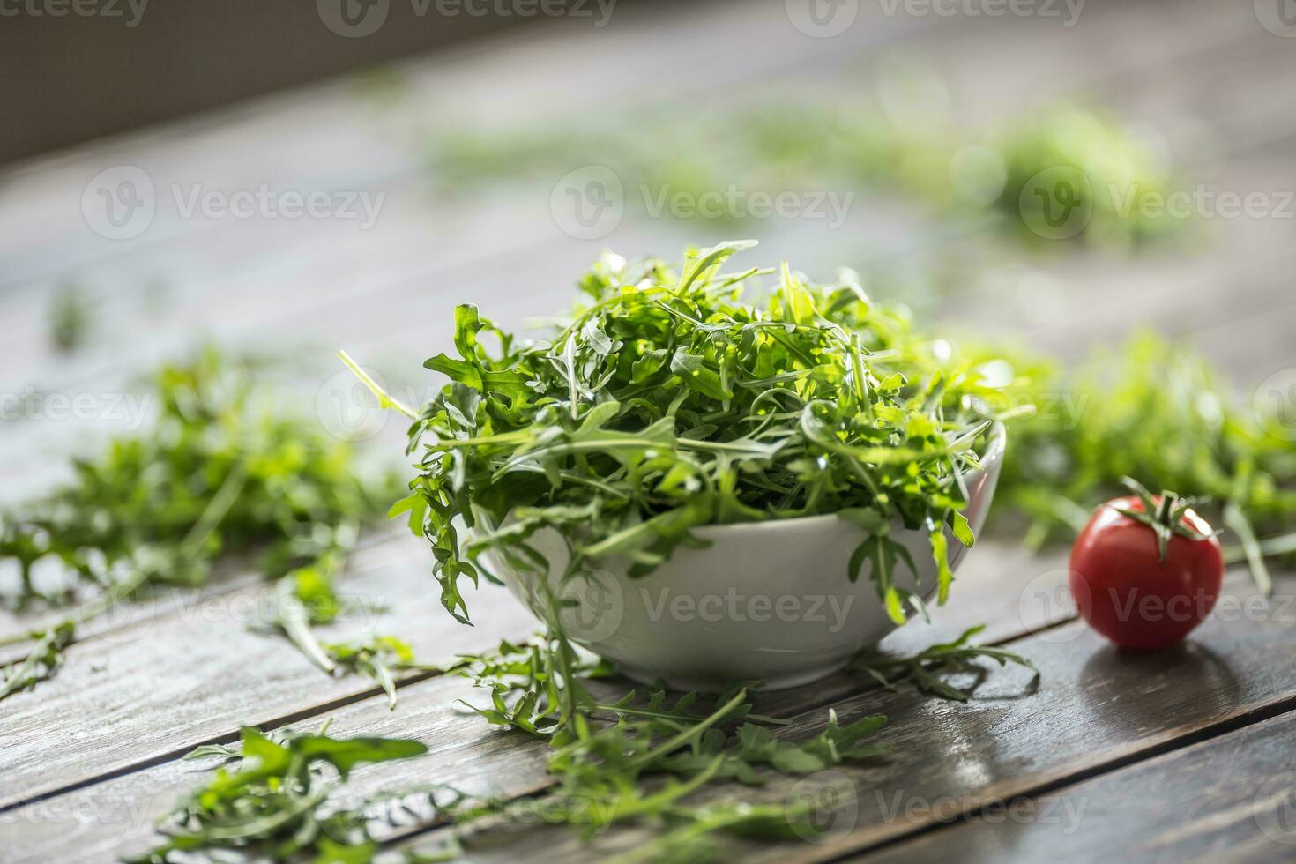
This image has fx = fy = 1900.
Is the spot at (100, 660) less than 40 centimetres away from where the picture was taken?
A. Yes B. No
B
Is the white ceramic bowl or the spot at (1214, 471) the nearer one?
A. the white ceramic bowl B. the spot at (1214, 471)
A
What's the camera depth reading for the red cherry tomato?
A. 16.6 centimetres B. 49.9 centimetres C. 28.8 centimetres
B
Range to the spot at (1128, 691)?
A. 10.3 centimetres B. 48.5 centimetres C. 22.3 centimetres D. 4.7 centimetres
B
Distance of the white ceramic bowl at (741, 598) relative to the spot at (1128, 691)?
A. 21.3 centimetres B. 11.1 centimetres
B
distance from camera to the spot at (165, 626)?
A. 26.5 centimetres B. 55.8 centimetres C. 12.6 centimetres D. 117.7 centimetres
B
